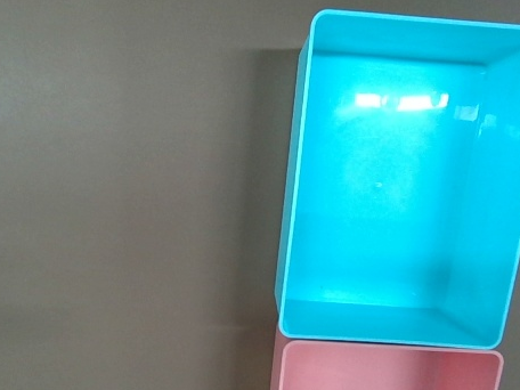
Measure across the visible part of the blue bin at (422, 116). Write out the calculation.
True span ≈ 32.4 cm
Edge pixels: (402, 342), (436, 18)
Span in pixels = √((436 - 402)² + (342 - 18)²) = 326 px
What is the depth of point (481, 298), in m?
0.495
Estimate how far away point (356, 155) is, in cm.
52.3
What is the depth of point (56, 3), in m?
0.489
